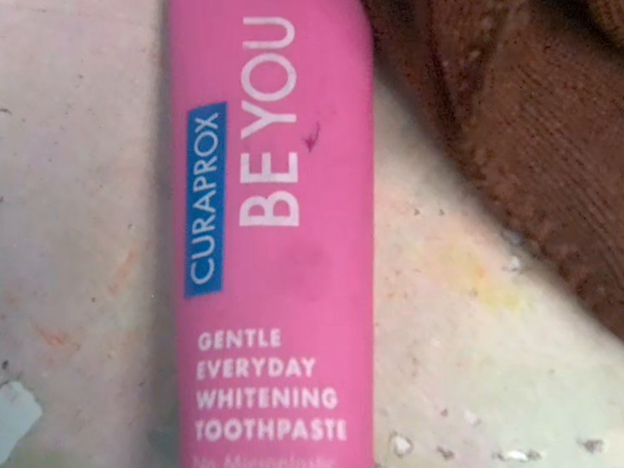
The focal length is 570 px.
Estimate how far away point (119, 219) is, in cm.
11.0
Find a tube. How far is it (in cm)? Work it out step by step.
Pixel: (267, 25)
Edge pixels: (176, 286), (372, 282)
Apparent size = √((372 - 176)² + (286 - 282)²) = 196 px
Actual size ≈ 3.4 cm
Distance from the camera = focal length × actual size / apparent size = 570 × 3.4 / 196 = 9.9 cm
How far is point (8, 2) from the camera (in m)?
0.122
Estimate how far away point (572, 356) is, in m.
0.101
